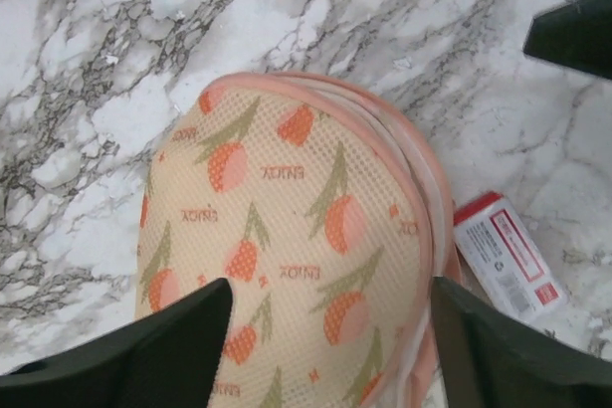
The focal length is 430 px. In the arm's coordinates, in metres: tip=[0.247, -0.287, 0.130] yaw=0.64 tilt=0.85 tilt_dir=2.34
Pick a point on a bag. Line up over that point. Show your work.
Bag: at (299, 202)
Where the gripper would land: (354, 265)
Gap right in the image ≈ -0.029 m
Gap up in the image ≈ 0.031 m
Image right, in the arm's axes = (cos(yaw), sin(yaw)) = (cos(0.64), sin(0.64)) = (0.802, 0.597)
Image up, in the arm's axes = (-sin(yaw), cos(yaw)) = (-0.597, 0.802)
Move = gap right × image right + gap up × image up = -0.029 × (0.802, 0.597) + 0.031 × (-0.597, 0.802) = (-0.042, 0.008) m
Target = tip + move = (0.247, -0.287) + (-0.042, 0.008) = (0.205, -0.279) m
Length of the move = √((-0.042)² + 0.008²) = 0.043 m
Lined up before moving (within 0.02 m)? 0.043 ≥ 0.02, so no
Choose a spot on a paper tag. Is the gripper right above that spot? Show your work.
Paper tag: at (495, 244)
Where the gripper would land: (354, 265)
Gap right in the image ≈ 0.074 m
Gap up in the image ≈ 0.009 m
Image right, in the arm's axes = (cos(yaw), sin(yaw)) = (cos(0.64), sin(0.64)) = (0.802, 0.597)
Image up, in the arm's axes = (-sin(yaw), cos(yaw)) = (-0.597, 0.802)
Move = gap right × image right + gap up × image up = 0.074 × (0.802, 0.597) + 0.009 × (-0.597, 0.802) = (0.054, 0.051) m
Target = tip + move = (0.247, -0.287) + (0.054, 0.051) = (0.301, -0.236) m
Length of the move = √(0.054² + 0.051²) = 0.074 m
Lined up (within 0.02 m)? 0.074 ≥ 0.02, so no
